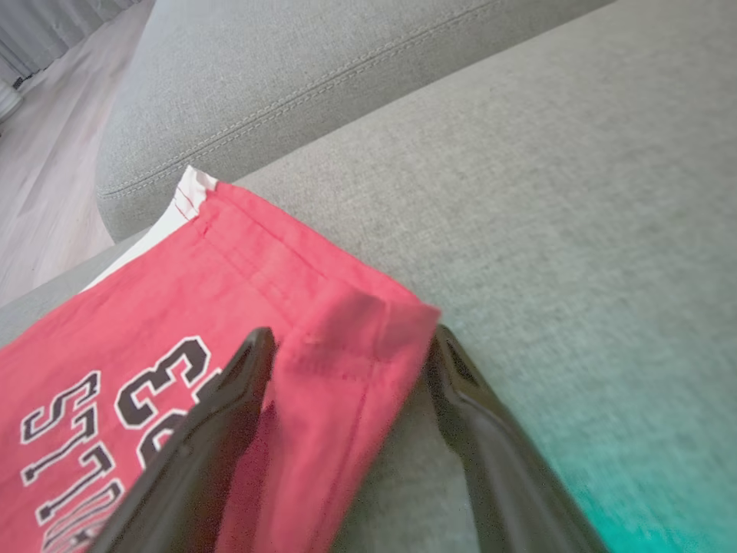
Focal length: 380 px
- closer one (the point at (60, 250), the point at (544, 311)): The point at (544, 311).
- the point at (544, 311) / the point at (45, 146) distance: 2215 millimeters.
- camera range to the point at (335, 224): 146 millimeters.
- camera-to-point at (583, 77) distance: 157 millimeters.
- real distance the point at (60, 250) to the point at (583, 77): 1309 millimeters.
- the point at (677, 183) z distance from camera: 108 millimeters.
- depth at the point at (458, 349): 93 millimeters.
